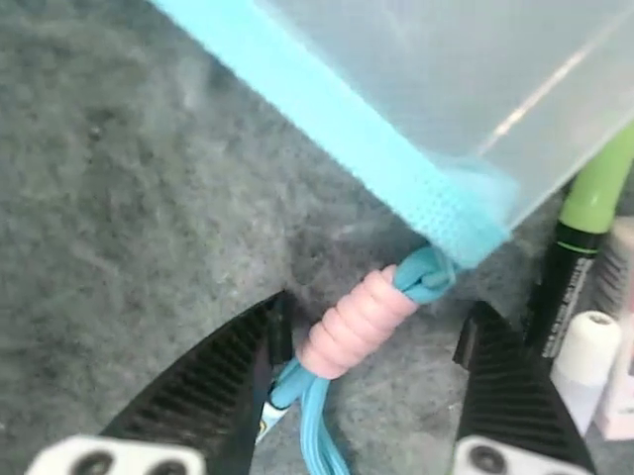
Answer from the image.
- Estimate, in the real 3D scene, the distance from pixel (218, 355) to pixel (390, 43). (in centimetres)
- Somewhere around 7.7 cm.
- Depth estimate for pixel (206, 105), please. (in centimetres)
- Somewhere near 10.0 cm.
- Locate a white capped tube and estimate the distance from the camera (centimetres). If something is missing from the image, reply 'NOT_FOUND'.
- (584, 354), 10.9 cm
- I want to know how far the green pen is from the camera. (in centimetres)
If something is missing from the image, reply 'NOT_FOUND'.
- Estimated at 10.3 cm.
